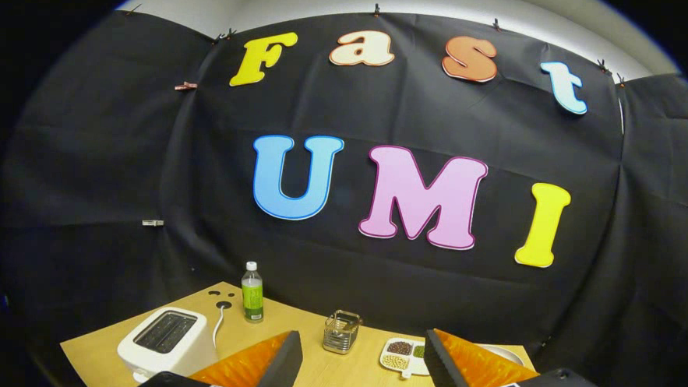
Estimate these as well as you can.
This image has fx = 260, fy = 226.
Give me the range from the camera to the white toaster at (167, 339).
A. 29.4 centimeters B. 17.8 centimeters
A
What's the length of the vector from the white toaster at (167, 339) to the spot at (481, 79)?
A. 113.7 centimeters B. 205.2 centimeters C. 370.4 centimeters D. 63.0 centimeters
A
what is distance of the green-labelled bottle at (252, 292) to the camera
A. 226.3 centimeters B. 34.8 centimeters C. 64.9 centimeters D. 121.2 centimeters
C
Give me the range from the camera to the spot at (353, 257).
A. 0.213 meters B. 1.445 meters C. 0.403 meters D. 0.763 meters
D
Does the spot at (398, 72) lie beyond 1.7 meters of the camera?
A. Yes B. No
B
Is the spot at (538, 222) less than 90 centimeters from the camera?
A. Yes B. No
A
